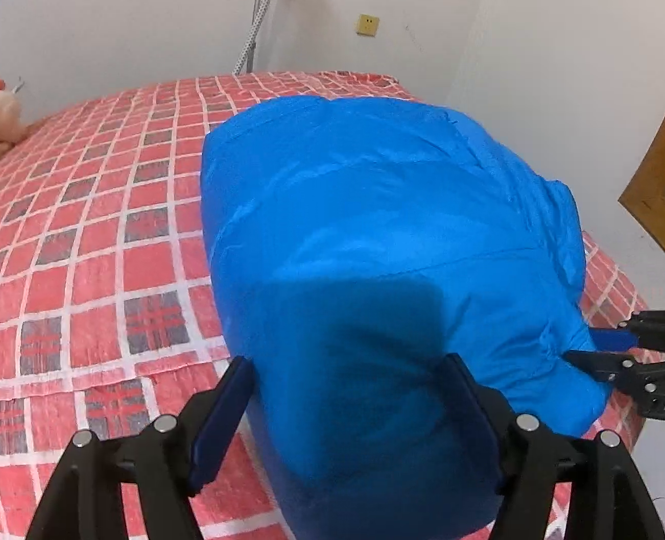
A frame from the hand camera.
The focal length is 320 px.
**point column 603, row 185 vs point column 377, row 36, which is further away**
point column 377, row 36

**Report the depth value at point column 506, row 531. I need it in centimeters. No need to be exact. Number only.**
3

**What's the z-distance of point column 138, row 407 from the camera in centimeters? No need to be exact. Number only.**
13

